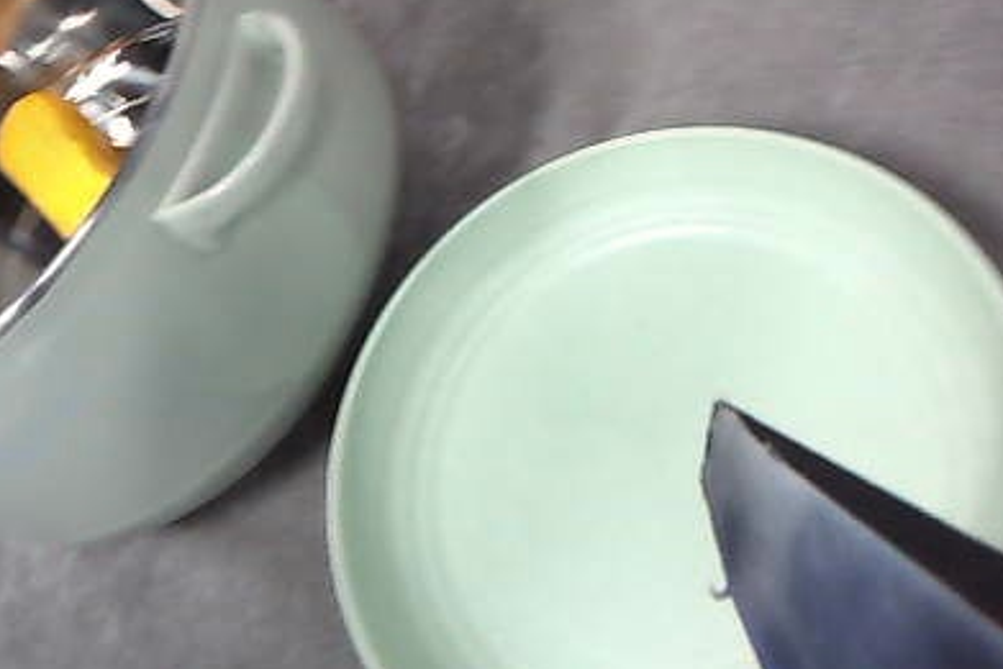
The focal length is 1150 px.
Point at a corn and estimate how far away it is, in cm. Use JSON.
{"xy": [55, 160], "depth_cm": 43.5}
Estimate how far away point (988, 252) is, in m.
0.316
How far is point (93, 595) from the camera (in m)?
0.435
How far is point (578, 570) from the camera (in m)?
0.330
